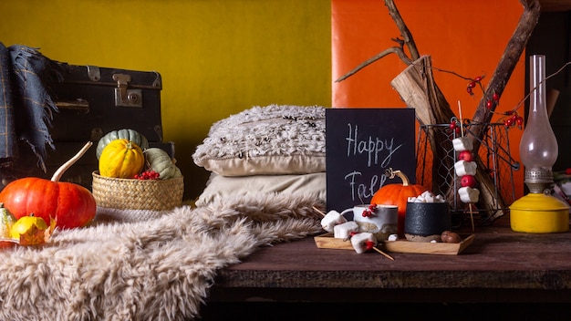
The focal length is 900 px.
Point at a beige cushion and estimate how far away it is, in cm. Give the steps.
Location: (265, 142)
Edges: (192, 154), (324, 134)
Span in pixels = √((324 − 192)² + (154 − 134)²) = 134 px
Real span ≈ 29.1 cm
Depth = focal length × real span / span in pixels = 900 × 29.1 / 134 = 195.4 cm
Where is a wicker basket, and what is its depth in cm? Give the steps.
Location: (138, 192)
Edges: (92, 191), (181, 194)
Span in pixels = √((181 − 92)² + (194 − 191)²) = 89 px
Real span ≈ 19.8 cm
Depth = focal length × real span / span in pixels = 900 × 19.8 / 89 = 200.2 cm
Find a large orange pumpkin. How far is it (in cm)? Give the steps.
Location: (398, 194)
Edges: (399, 232), (400, 171)
Span in pixels = √((400 − 399)² + (232 − 171)²) = 61 px
Real span ≈ 11.0 cm
Depth = focal length × real span / span in pixels = 900 × 11.0 / 61 = 162.3 cm
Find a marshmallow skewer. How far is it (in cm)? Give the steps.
Location: (465, 169)
Edges: (458, 100), (472, 231)
Span in pixels = √((472 − 458)² + (231 − 100)²) = 132 px
Real span ≈ 24.3 cm
Depth = focal length × real span / span in pixels = 900 × 24.3 / 132 = 165.7 cm
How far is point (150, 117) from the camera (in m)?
2.531
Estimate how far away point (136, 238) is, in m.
1.478
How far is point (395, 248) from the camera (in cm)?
150.5
